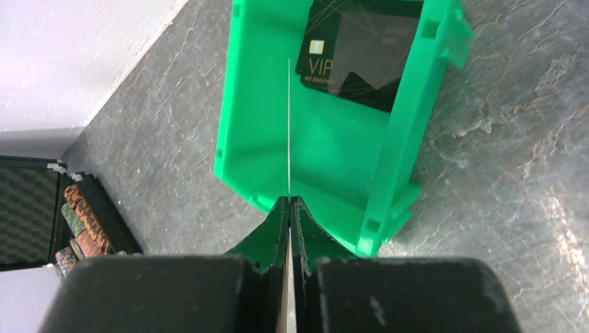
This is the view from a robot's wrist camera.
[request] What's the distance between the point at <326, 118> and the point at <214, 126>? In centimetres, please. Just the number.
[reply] 14.0
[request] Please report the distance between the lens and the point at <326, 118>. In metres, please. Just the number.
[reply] 0.235
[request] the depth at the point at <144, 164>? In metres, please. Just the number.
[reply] 0.421
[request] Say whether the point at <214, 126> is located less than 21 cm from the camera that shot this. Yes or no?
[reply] no
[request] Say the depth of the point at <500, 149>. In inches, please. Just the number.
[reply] 6.9
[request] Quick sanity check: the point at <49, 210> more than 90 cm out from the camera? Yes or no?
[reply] no
